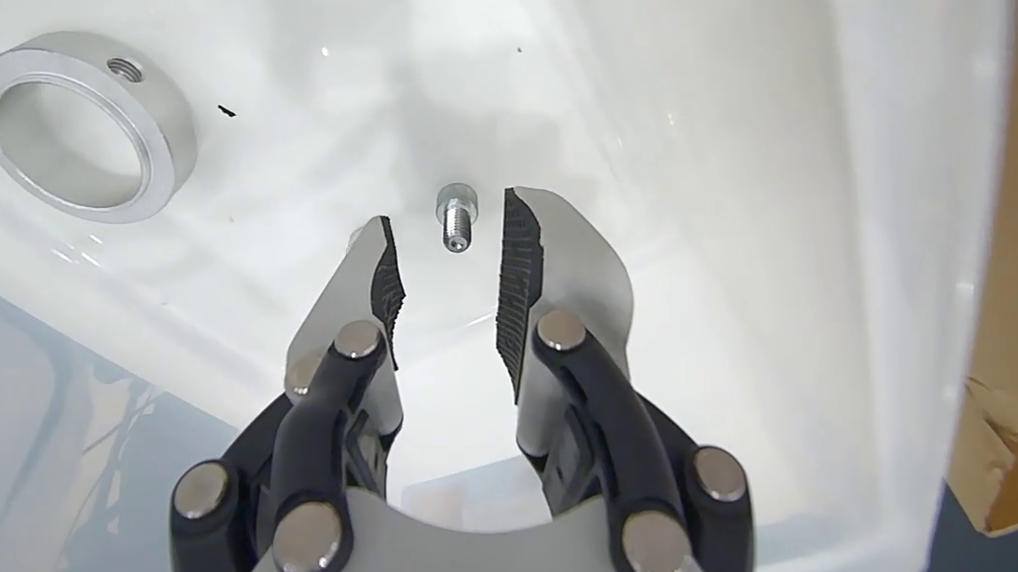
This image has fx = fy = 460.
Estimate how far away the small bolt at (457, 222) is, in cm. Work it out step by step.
Actual span ≈ 2.1 cm
Endpoints: (457, 183), (457, 252)
Span in the image = 252 - 183 = 69 px
Depth = focal length × actual span / span in the image = 460 × 2.1 / 69 = 14.0 cm
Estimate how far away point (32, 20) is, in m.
0.105
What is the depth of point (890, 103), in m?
0.120
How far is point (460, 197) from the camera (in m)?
0.137
